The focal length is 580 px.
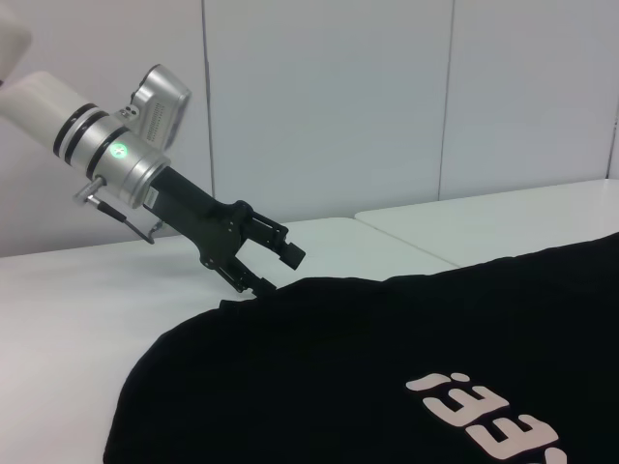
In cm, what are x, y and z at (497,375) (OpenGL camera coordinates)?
(13.8, -10.8, -44.8)

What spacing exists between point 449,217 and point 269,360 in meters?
0.514

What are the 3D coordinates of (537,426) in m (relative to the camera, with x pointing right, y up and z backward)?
(0.145, -0.126, -0.386)

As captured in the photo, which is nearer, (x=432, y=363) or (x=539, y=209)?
(x=432, y=363)

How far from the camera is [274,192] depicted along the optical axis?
2.866 ft

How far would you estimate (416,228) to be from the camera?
33.04 inches

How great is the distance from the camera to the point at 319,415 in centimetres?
39.5

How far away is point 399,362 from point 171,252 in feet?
1.242

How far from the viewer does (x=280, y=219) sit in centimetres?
88.9

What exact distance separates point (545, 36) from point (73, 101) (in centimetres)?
79.0

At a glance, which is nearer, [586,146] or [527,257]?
[527,257]

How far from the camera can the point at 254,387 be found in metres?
0.425

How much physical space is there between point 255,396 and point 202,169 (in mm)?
469

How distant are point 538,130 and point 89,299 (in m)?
0.809

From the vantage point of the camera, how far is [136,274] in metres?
0.667

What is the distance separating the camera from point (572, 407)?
0.408 meters

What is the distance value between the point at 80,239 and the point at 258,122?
0.288 metres

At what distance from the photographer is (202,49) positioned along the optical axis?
30.49 inches

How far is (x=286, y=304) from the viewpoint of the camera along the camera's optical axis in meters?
0.548

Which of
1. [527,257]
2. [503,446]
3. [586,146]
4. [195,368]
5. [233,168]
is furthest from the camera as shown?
[586,146]

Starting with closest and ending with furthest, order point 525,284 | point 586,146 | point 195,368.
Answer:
point 195,368, point 525,284, point 586,146

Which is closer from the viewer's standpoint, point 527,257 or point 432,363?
point 432,363

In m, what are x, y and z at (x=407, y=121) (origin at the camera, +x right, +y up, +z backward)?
(0.147, 0.179, -0.936)
